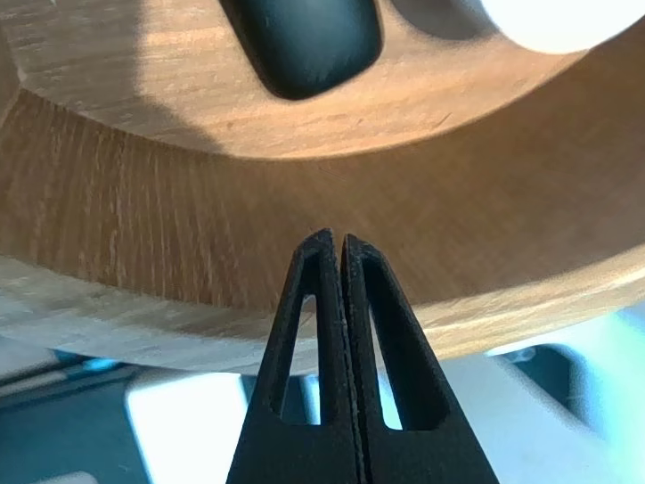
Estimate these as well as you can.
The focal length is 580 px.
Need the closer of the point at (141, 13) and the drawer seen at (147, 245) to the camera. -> For the point at (141, 13) versus the drawer seen at (147, 245), closer to the camera is the drawer seen at (147, 245).
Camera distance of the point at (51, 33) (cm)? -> In this image, the depth of the point at (51, 33) is roughly 18.8 cm.
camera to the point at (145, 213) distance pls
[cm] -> In this image, the depth of the point at (145, 213) is roughly 16.0 cm.
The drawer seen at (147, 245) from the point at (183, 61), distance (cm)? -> Going straight from the drawer seen at (147, 245) to the point at (183, 61) covers 8.6 cm.
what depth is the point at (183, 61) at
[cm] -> The estimated depth of the point at (183, 61) from the camera is 20.4 cm.
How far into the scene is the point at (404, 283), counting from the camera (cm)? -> The range from the camera to the point at (404, 283) is 16.1 cm.
